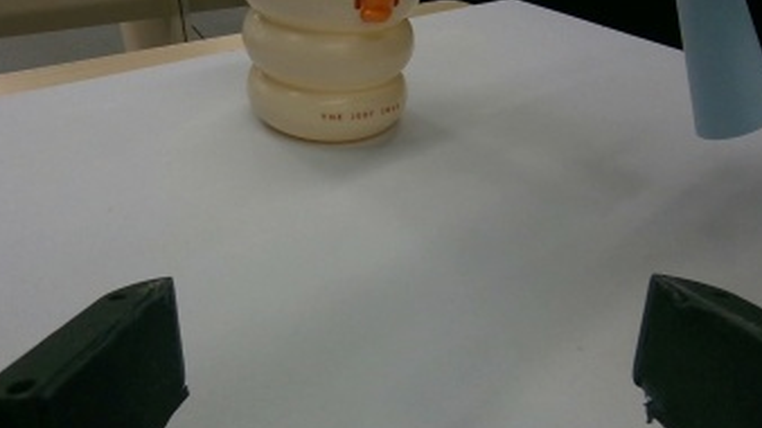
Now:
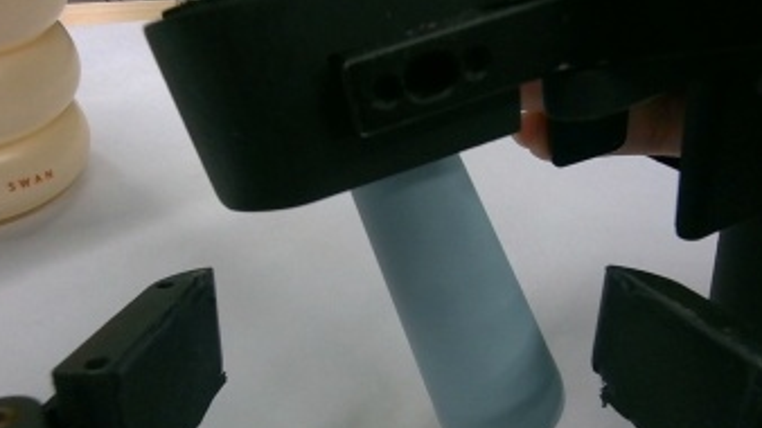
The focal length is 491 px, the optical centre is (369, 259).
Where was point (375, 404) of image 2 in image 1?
[633, 244]
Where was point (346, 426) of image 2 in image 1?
[616, 253]
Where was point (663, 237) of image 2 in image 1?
out of view
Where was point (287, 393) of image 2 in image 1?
[571, 233]
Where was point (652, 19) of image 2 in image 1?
out of view
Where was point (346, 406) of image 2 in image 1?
[613, 243]
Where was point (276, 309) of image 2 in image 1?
[548, 191]
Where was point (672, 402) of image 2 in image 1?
on the gripper
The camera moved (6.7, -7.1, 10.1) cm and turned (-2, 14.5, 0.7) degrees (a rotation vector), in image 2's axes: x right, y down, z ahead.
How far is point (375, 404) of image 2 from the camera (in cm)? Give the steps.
Match in image 1: (633, 244)
Lens distortion: small
With the camera's turn undone = (633, 244) rotated by (2, -14.5, -0.7) degrees = (489, 227)
Disparity in y = 227 − 404 = -177 px
Pixels from centre = 227 − 259 = -32 px
Depth = (focal length × move down − pixels from centre × move ahead) ÷ disparity = (491 × (-7.1) − (-32) × 10.1) ÷ (-177) = (-3486.1 − (-323.2)) ÷ (-177) = -3162.9 ÷ (-177) = 17.9 cm
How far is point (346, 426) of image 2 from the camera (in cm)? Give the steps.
Match in image 1: (616, 253)
Lens distortion: small
With the camera's turn undone = (616, 253) rotated by (2, -14.5, -0.7) degrees = (475, 235)
Disparity in y = 235 − 426 = -191 px
Pixels from centre = 235 − 259 = -24 px
Depth = (focal length × move down − pixels from centre × move ahead) ÷ disparity = (491 × (-7.1) − (-24) × 10.1) ÷ (-191) = (-3486.1 − (-242.4)) ÷ (-191) = -3243.7 ÷ (-191) = 17.0 cm
